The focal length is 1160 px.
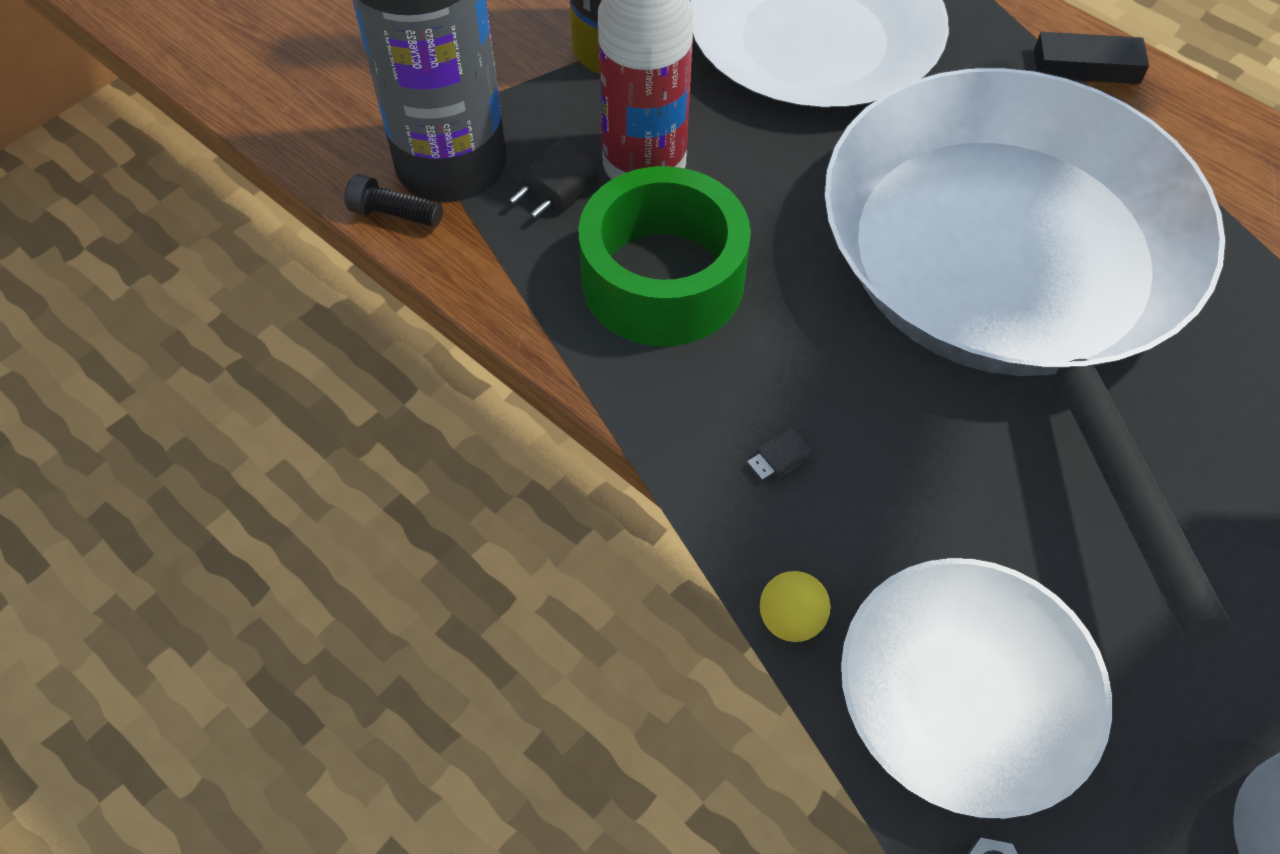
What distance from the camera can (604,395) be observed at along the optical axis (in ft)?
2.257

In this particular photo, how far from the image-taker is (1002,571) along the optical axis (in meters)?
0.599

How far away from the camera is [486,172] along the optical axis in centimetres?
76.0

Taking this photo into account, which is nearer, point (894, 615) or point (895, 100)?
point (894, 615)

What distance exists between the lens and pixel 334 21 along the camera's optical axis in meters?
0.860

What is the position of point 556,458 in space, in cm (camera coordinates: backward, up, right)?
(-157.0, -4.3, -11.3)

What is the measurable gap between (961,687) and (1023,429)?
0.550ft

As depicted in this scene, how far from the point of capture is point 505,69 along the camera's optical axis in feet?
2.734

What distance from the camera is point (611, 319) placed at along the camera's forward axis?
27.62 inches

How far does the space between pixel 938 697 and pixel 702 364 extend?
0.237 meters

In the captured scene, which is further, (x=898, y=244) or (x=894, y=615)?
(x=898, y=244)

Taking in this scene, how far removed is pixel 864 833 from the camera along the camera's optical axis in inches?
51.84

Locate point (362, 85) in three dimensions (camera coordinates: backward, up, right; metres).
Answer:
(-0.825, 0.243, -0.197)

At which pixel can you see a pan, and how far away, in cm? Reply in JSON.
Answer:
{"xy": [1038, 257], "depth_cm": 73.8}

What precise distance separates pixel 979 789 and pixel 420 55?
494 millimetres

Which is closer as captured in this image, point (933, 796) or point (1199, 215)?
point (933, 796)

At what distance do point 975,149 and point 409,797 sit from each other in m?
0.961

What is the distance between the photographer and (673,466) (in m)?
0.663
